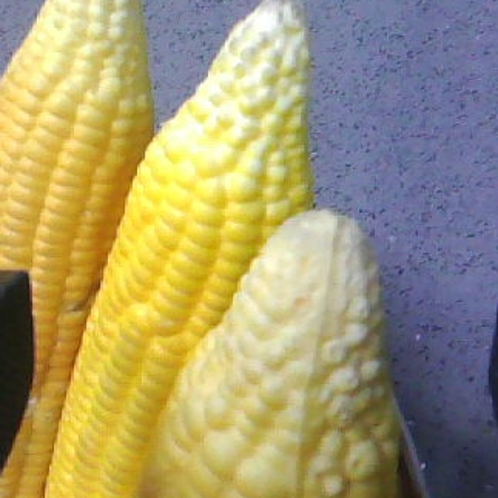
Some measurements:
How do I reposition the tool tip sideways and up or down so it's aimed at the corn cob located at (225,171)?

Left: 8 millimetres, then up: 13 millimetres.

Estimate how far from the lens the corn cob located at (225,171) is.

146 millimetres.

